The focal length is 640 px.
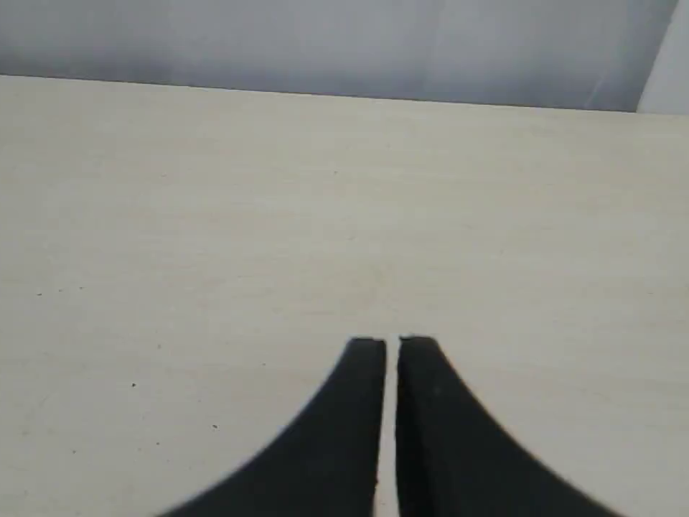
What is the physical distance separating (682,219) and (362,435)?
50.3cm

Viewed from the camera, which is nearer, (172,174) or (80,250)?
(80,250)

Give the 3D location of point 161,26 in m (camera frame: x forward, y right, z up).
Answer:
(0.683, -0.191, 0.243)

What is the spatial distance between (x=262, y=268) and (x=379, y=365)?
0.332 m

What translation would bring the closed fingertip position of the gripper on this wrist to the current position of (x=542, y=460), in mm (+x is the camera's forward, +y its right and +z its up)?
(191, 87, -75)

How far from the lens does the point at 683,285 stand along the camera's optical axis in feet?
1.414

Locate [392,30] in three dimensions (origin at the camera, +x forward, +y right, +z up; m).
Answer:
(0.672, 0.051, 0.241)

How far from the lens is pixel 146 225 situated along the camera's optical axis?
1.530 feet

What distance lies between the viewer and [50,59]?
0.710 metres

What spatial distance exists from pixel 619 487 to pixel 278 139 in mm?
409

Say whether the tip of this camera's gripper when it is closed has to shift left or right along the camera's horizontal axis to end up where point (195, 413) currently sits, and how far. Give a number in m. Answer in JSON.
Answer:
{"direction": "left", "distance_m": 0.084}

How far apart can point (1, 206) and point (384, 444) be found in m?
0.456

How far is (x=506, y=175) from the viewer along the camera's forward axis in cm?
55.1

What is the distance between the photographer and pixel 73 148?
0.559 meters

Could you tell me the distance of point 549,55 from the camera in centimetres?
67.8

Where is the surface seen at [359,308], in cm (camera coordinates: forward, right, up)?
(39.9, 1.0, -3.1)

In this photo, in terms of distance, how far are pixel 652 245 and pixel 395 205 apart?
195 millimetres

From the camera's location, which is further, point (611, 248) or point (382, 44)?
point (382, 44)

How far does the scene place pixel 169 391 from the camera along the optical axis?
0.341 metres

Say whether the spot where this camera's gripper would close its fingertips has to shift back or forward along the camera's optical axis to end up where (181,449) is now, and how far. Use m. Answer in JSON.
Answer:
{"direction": "forward", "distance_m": 0.191}

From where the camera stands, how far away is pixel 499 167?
1.840 ft

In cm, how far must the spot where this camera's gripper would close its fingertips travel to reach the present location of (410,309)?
28.1

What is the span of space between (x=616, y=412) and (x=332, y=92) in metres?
0.489

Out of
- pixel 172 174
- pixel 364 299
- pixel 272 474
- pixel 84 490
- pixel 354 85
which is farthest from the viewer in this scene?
pixel 354 85

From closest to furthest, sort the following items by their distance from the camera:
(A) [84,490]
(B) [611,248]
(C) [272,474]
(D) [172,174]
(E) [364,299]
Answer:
(C) [272,474] < (A) [84,490] < (E) [364,299] < (B) [611,248] < (D) [172,174]

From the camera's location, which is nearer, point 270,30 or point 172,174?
point 172,174

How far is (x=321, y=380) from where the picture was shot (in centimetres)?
35.1
